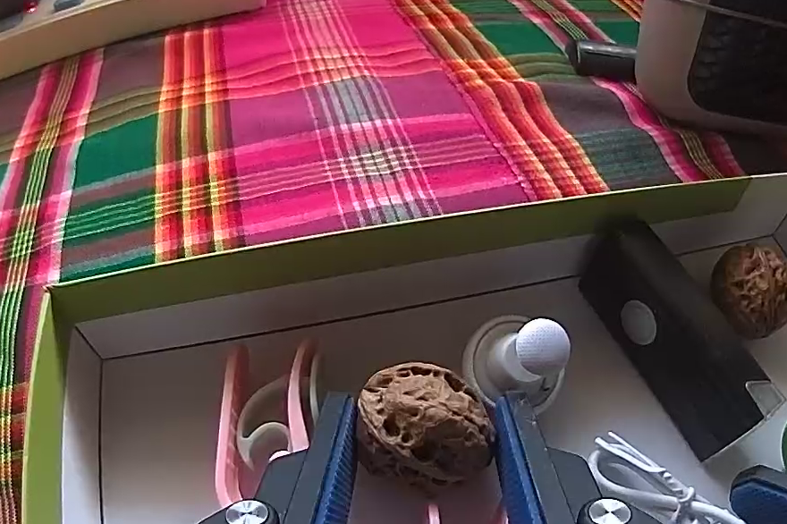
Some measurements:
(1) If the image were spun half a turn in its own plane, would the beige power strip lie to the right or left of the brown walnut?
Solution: Right
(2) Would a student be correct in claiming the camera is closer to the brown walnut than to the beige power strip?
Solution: Yes
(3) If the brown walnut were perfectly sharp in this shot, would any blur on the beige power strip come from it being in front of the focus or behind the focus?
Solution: Behind the focus
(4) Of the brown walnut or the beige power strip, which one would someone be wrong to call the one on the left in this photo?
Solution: The brown walnut
